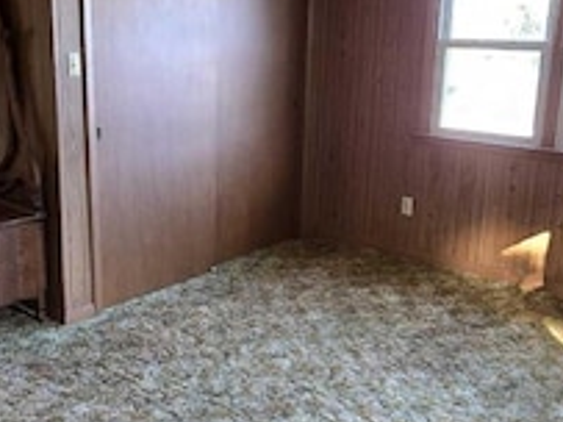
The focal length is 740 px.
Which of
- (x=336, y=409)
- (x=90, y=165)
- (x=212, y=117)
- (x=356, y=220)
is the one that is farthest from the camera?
(x=356, y=220)

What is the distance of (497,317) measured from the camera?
13.5 ft

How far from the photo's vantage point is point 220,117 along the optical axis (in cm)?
456

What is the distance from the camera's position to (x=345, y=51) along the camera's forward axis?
5116 millimetres

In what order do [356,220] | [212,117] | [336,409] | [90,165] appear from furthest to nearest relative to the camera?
[356,220], [212,117], [90,165], [336,409]

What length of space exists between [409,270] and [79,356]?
228 centimetres

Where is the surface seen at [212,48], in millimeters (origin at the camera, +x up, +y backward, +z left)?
(974, -4393, 438)

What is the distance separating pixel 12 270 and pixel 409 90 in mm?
2732

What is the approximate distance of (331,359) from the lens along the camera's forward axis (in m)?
3.53

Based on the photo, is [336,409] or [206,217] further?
[206,217]

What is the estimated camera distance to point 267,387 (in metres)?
3.24

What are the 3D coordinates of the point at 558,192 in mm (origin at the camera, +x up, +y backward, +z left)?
(106, -4408, -1550)

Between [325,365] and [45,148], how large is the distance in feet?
5.71

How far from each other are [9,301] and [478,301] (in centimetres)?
259

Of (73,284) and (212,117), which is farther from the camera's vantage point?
(212,117)

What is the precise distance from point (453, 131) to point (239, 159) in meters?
1.35

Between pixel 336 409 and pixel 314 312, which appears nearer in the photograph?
pixel 336 409

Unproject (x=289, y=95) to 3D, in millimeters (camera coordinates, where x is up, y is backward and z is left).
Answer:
(794, -5101, -28)

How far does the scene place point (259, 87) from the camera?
15.8 ft

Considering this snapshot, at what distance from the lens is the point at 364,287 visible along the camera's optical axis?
177 inches

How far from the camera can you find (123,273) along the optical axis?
409 cm

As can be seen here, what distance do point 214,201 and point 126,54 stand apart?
118 centimetres

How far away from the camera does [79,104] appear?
364 centimetres
